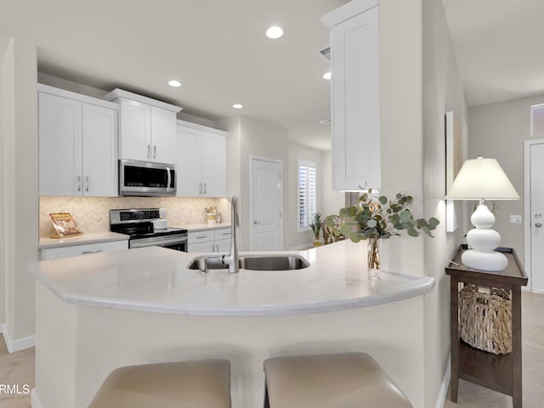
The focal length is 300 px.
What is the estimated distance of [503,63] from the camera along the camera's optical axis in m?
3.11

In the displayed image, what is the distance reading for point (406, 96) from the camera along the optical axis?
5.01 feet

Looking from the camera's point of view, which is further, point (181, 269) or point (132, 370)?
point (181, 269)

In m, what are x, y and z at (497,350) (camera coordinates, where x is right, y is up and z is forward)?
(1.55, -1.00, 2.07)

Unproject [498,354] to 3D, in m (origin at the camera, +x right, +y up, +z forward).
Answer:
(1.56, -1.03, 2.07)

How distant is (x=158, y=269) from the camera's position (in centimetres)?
158

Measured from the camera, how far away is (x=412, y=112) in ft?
4.96

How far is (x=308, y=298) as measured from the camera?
3.79 ft

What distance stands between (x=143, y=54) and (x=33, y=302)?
2.48m

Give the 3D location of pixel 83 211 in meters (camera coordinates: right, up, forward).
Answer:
(-2.23, -0.09, 3.47)

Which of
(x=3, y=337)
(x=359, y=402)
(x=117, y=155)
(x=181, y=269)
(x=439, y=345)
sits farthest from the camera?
(x=117, y=155)

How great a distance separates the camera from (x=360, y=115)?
1.79m

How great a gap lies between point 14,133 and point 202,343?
258 cm

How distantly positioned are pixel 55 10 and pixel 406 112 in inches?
99.4

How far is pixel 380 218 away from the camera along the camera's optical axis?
1.50 m

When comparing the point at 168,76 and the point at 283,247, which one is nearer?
the point at 168,76

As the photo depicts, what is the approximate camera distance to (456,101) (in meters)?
2.94

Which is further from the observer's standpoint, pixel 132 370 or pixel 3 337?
pixel 3 337

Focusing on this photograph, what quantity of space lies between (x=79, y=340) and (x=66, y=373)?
0.24 meters

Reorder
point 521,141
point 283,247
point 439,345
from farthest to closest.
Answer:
point 283,247, point 521,141, point 439,345

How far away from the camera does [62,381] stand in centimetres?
140

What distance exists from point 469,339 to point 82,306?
8.07 ft

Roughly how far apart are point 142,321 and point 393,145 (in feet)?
4.90
